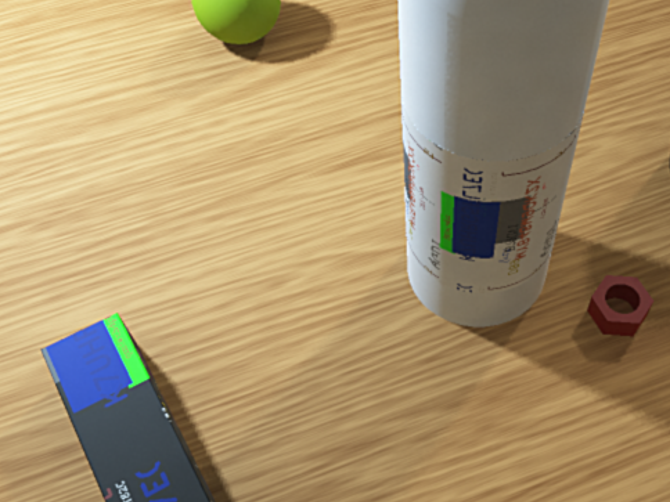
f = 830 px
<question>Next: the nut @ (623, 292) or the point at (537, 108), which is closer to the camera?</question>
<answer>The point at (537, 108).</answer>
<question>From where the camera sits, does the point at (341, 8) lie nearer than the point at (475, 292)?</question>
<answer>Nope.</answer>
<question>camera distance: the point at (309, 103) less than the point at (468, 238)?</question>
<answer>Nope.</answer>
